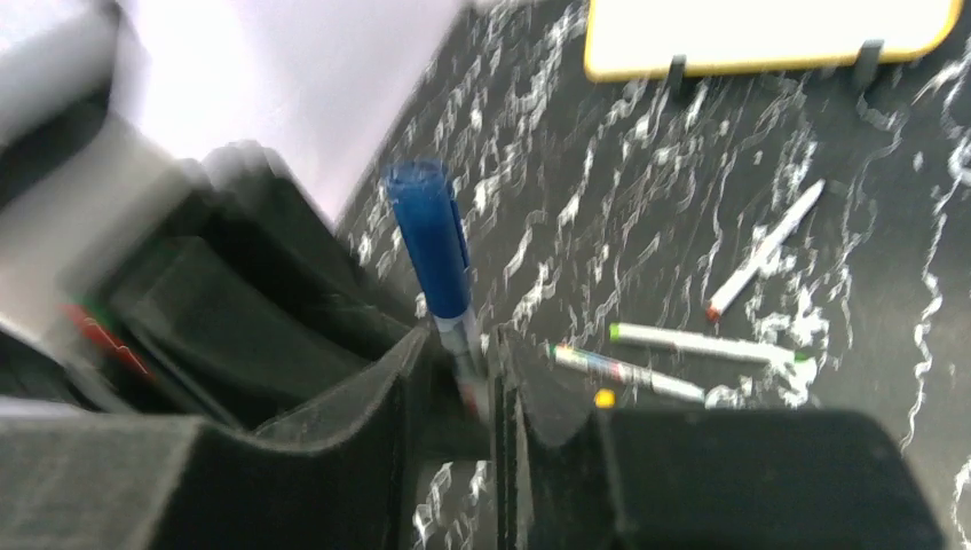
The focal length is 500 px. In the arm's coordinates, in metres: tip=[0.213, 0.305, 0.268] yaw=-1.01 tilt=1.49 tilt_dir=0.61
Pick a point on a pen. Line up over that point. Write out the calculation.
Pen: at (723, 297)
Where the gripper would land: (473, 347)
Gap right in the picture ≈ 0.057 m
Gap up in the picture ≈ 0.123 m
Picture right, in the arm's axes = (cos(yaw), sin(yaw)) = (cos(-1.01), sin(-1.01)) = (0.532, -0.847)
Picture up, in the arm's axes = (-sin(yaw), cos(yaw)) = (0.847, 0.532)
Move = gap right · picture right + gap up · picture up = 0.057 · (0.532, -0.847) + 0.123 · (0.847, 0.532) = (0.135, 0.017) m
Target = tip + move = (0.213, 0.305) + (0.135, 0.017) = (0.348, 0.322) m
Length of the move = √(0.135² + 0.017²) = 0.136 m
Lined up before the move (within 0.02 m)? 0.136 ≥ 0.02, so no
